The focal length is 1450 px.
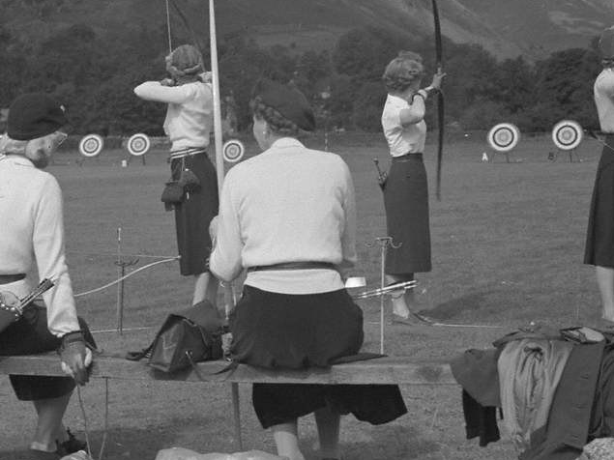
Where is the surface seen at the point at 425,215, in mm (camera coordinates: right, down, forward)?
(889, -112, 10826)

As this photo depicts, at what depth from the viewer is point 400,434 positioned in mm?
7303

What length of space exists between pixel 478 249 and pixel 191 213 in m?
7.79

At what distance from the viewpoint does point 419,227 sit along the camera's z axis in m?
10.7

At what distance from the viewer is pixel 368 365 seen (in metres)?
5.73

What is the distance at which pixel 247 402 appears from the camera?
322 inches

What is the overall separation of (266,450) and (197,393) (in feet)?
5.18

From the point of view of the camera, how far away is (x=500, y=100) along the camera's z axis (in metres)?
59.7

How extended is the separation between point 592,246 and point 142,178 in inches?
1398

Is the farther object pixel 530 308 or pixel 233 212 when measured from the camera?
pixel 530 308

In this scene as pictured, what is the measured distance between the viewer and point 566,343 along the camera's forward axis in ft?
18.0

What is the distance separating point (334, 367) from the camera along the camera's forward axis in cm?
581

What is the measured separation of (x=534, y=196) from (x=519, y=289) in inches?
597

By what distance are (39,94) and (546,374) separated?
2548mm

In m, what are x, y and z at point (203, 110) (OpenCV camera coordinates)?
(-0.68, -0.79, 9.55)

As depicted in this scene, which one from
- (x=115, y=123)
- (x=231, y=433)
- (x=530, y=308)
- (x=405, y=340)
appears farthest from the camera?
(x=115, y=123)

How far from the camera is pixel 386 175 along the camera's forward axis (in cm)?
1144

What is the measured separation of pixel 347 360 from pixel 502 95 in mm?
55396

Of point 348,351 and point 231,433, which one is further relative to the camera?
point 231,433

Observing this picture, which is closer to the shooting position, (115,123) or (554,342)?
(554,342)

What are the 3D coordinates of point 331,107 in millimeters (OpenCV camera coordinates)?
(1214, -6142, 72525)

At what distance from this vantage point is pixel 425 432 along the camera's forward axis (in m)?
7.31

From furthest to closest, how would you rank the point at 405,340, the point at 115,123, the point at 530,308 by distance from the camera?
the point at 115,123 → the point at 530,308 → the point at 405,340
